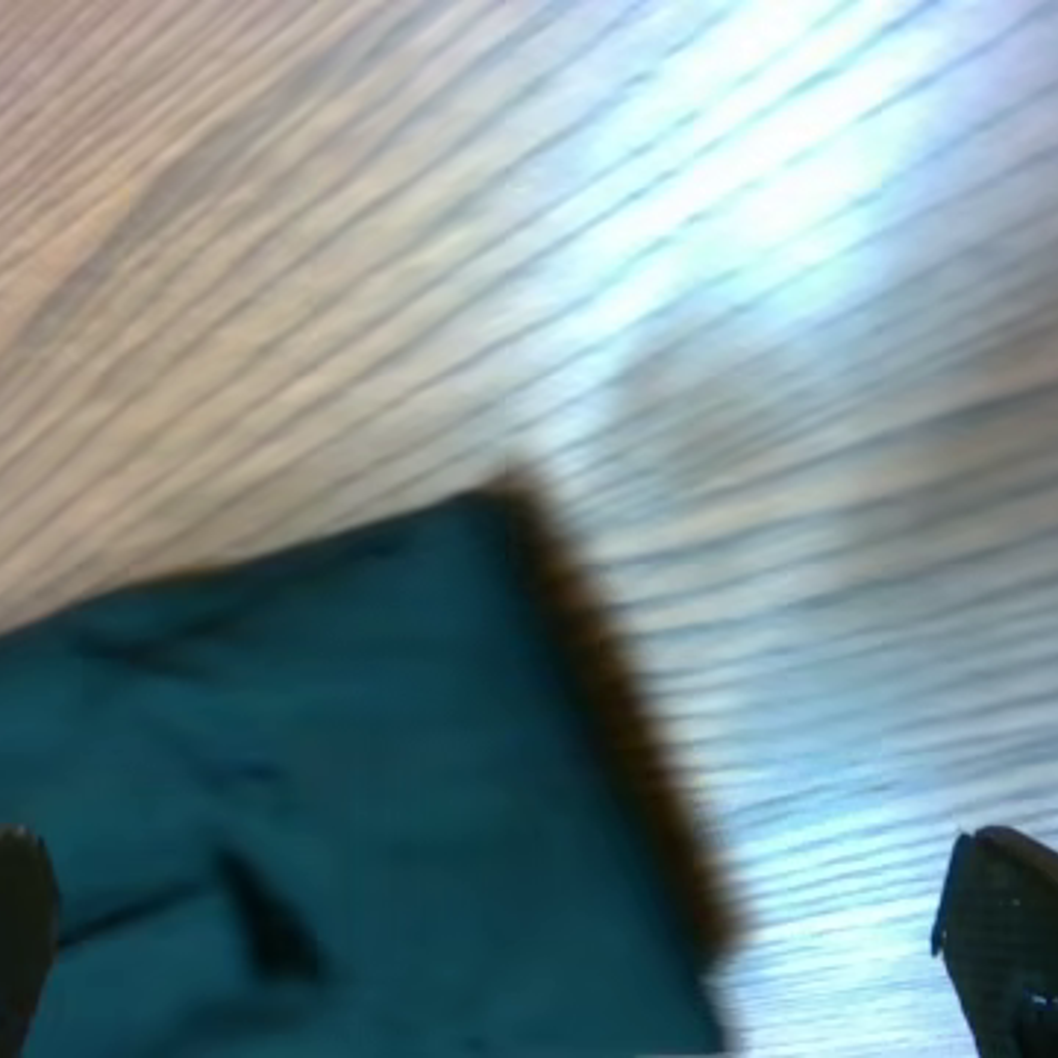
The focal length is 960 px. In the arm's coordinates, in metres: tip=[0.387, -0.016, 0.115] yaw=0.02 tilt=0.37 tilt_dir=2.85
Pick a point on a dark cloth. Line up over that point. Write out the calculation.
Dark cloth: at (280, 736)
Spot straight below the gripper: (698, 523)
Offset right in the image ≈ -0.105 m
Offset up in the image ≈ -0.071 m
Image right, in the arm's axes = (cos(yaw), sin(yaw)) = (cos(0.02), sin(0.02)) = (1.000, 0.020)
Image up, in the arm's axes = (-sin(yaw), cos(yaw)) = (-0.020, 1.000)
Move = offset right × image right + offset up × image up = -0.105 × (1.000, 0.020) + (-0.071) × (-0.020, 1.000) = (-0.104, -0.073) m
Target = tip + move = (0.387, -0.016) + (-0.104, -0.073) = (0.283, -0.089) m
Distance to move = √((-0.104)² + (-0.073)²) = 0.127 m
Already lined up (within 0.02 m)? 0.127 ≥ 0.02, so no
